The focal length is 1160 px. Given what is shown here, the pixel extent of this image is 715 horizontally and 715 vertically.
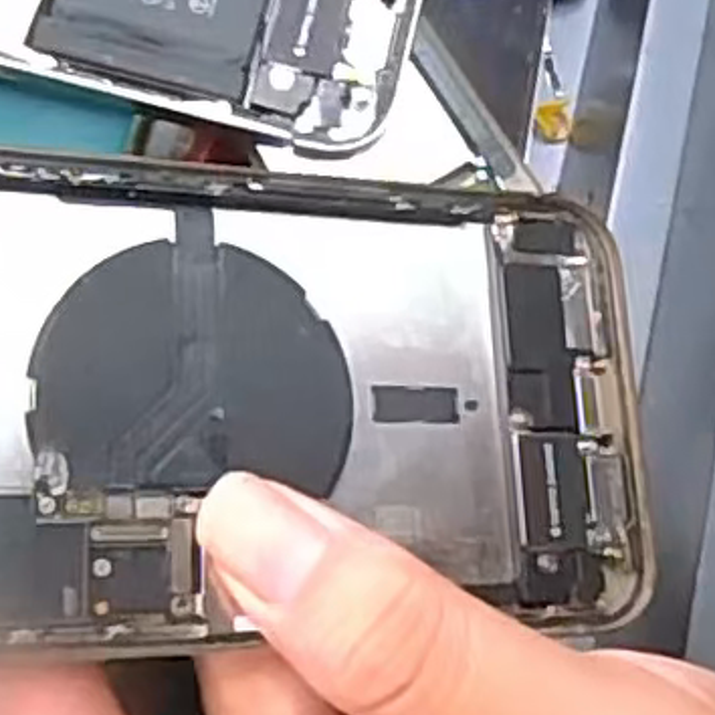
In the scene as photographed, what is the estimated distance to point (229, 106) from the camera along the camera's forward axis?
19.3 centimetres

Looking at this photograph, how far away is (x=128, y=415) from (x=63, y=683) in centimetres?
4.1

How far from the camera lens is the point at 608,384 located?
21.6 cm

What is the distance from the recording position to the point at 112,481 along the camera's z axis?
0.600 feet

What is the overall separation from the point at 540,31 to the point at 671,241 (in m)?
0.11

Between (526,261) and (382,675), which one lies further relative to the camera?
(526,261)

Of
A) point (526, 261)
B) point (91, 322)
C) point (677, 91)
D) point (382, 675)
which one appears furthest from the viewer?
point (677, 91)

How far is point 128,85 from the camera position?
0.626 feet

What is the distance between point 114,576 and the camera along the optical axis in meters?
0.18

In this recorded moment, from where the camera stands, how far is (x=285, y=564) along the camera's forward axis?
17.7 cm

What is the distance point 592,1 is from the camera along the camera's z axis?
0.41 meters

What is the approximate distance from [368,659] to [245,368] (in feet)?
0.17

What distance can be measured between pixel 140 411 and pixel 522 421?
0.07m

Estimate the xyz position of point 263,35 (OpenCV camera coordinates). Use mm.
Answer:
(-16, -56, 196)

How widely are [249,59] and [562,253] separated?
6.9 centimetres

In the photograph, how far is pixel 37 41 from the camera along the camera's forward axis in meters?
0.19

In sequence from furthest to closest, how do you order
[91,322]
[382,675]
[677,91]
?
[677,91] → [91,322] → [382,675]

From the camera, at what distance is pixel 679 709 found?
0.17m

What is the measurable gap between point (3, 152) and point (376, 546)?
8.5cm

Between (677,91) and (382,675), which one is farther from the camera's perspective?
(677,91)

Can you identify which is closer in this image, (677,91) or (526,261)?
(526,261)

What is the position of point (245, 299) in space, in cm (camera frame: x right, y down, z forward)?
(-1.9, -1.0, 19.7)

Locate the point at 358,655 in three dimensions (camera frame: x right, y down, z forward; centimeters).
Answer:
(0.0, 4.1, 16.6)
